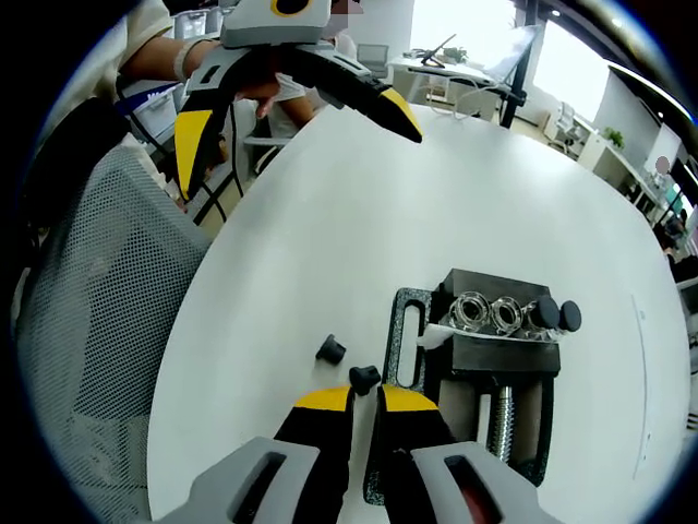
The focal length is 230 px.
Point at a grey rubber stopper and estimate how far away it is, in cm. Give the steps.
Location: (363, 378)
Opposite edges: (350, 382), (380, 380)
Size in pixels = √((380 - 350)² + (382 - 380)²) = 30 px
Real size ≈ 1.8 cm
Depth = focal length · real size / size in pixels = 230 · 1.8 / 30 = 13.8 cm
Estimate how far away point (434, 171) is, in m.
0.259
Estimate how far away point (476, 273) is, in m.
0.129
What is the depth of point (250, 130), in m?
0.698
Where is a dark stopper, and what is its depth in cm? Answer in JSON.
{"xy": [328, 350], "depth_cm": 13.3}
